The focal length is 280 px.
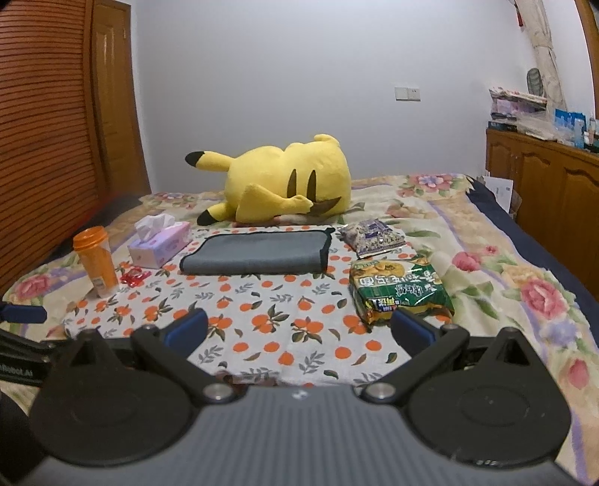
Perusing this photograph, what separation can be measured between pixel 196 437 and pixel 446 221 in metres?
0.798

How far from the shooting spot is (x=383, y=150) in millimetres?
1706

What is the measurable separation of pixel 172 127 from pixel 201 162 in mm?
1326

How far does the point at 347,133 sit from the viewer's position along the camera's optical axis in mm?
1686

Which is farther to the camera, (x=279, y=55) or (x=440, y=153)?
(x=440, y=153)

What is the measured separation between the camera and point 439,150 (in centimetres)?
163.8

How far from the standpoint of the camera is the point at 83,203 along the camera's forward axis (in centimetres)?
83.4

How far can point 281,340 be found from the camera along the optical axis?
35.8 cm

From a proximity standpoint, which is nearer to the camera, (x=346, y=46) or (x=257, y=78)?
(x=346, y=46)

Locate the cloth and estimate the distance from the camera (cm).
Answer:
(261, 322), 39.6 cm

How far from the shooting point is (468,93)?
55.87 inches

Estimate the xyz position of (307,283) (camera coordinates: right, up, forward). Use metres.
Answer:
(0.011, -0.067, 0.478)

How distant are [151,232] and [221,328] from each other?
0.331 meters

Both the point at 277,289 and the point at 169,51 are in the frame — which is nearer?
the point at 277,289

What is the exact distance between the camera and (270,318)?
40.1cm

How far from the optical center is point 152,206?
101.1 cm

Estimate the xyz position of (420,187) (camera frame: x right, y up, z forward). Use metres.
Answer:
(0.458, 0.220, 0.976)

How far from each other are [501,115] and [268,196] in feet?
5.440
